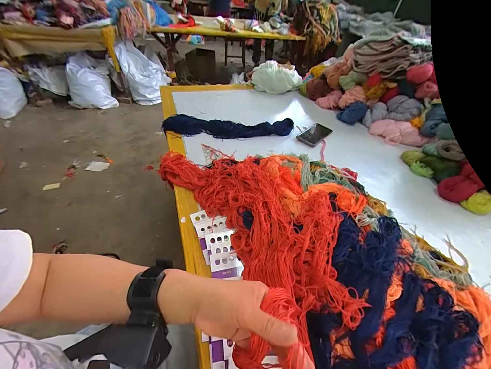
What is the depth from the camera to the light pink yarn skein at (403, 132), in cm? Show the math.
Edge pixels: (368, 129), (430, 139)
Physical size across the view ≈ 23.4 cm
Apparent size = √((430 − 368)² + (139 − 129)²) = 63 px
Focal length ≈ 210 px
Distance = focal length × physical size / apparent size = 210 × 23.4 / 63 = 78.0 cm
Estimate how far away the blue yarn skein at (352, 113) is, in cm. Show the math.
Edge pixels: (341, 121), (366, 104)
Physical size across the view ≈ 12.6 cm
Apparent size = √((366 − 341)² + (121 − 104)²) = 30 px
Distance = focal length × physical size / apparent size = 210 × 12.6 / 30 = 88.2 cm
